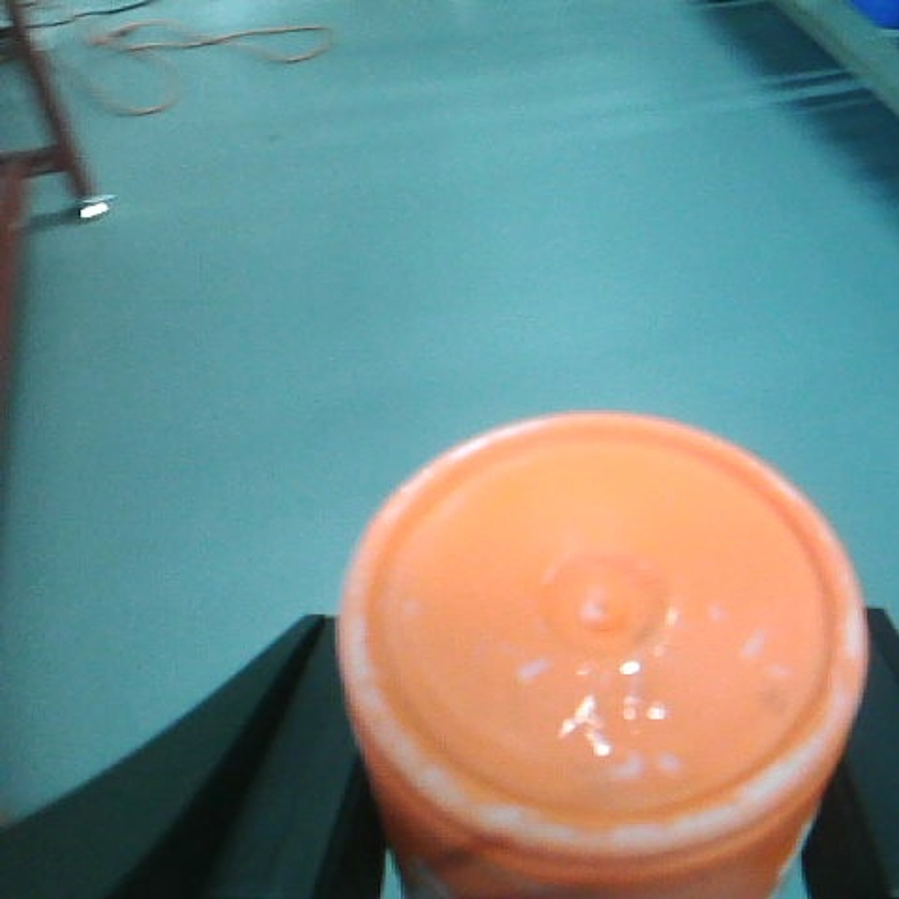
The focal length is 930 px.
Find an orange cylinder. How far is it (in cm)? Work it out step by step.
Location: (604, 647)
Endpoints: (339, 655), (868, 655)
Apparent size = 868 - 339 = 529 px
Real size ~ 5.0 cm
Depth = focal length * real size / apparent size = 930 * 5.0 / 529 = 8.8 cm
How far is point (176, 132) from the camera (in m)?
2.09
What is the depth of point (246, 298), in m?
1.72
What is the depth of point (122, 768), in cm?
8.5
